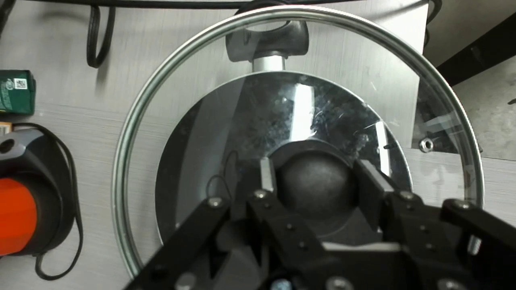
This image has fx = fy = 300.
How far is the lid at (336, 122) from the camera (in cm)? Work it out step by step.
True size ≈ 24.9 cm
Edge pixels: (116, 154), (460, 105)
Apparent size = √((460 - 116)² + (154 - 105)²) = 347 px
Depth = focal length · true size / apparent size = 300 · 24.9 / 347 = 21.5 cm
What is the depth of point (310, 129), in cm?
21.5
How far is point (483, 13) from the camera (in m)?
1.233
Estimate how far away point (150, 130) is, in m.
0.421
